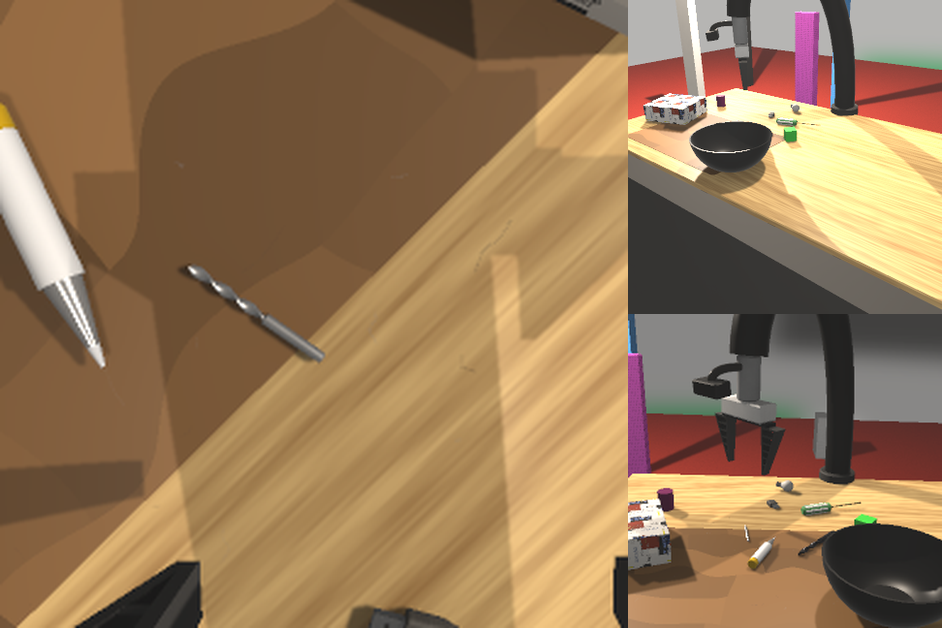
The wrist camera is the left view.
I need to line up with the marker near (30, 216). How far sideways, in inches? 4.8 in to the left.
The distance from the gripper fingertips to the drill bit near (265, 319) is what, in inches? 4.6 in.
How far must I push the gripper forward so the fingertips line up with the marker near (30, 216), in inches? 3.3 in.
